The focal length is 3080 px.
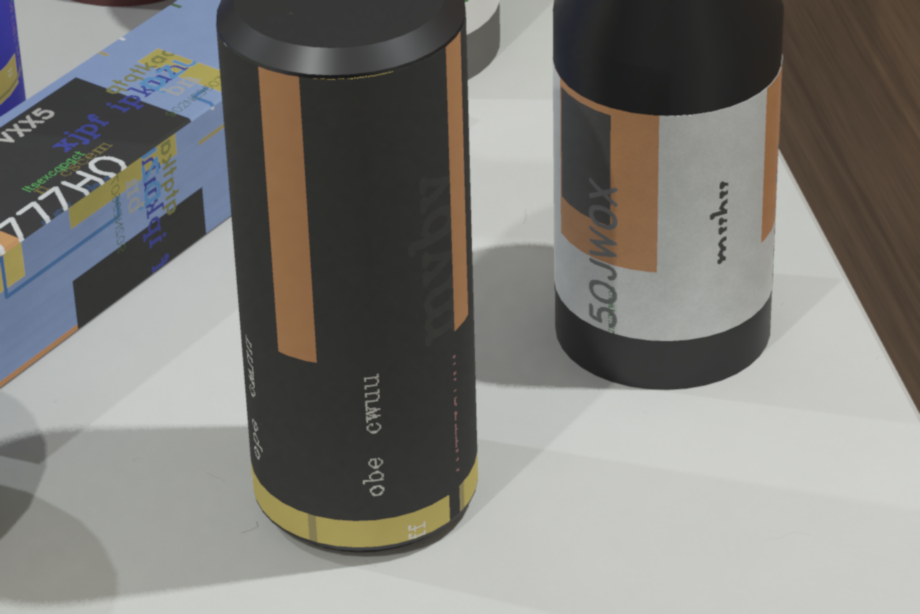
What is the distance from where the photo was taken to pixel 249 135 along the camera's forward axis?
65.0cm

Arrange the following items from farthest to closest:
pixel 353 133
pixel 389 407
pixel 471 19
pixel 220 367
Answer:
pixel 471 19
pixel 220 367
pixel 389 407
pixel 353 133

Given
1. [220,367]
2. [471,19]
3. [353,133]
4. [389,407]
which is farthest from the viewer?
[471,19]

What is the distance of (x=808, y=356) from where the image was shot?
0.768 metres

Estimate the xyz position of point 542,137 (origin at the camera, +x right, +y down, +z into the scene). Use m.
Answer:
(0.023, -0.047, 0.856)

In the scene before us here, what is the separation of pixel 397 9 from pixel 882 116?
2.531 feet

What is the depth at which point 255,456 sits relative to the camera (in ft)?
2.326

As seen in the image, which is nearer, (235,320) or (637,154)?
(637,154)

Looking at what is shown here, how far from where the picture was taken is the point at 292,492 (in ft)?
2.299

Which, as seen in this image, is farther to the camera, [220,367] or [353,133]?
[220,367]

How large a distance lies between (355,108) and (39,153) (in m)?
0.171

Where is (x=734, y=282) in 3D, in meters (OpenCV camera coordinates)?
(0.066, -0.006, 0.746)

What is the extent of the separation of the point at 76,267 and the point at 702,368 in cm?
15.9

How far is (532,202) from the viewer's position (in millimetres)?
829

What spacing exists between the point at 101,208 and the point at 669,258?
14.7 cm

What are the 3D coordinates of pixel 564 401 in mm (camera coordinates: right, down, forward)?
(26, 23, 755)

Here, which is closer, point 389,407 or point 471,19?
point 389,407

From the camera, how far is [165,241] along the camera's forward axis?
0.804 m

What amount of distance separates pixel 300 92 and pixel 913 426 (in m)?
0.193

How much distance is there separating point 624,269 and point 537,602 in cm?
9.2

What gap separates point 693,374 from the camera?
75.6 cm

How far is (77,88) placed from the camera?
2.659 feet

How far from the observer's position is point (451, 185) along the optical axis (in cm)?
66.2
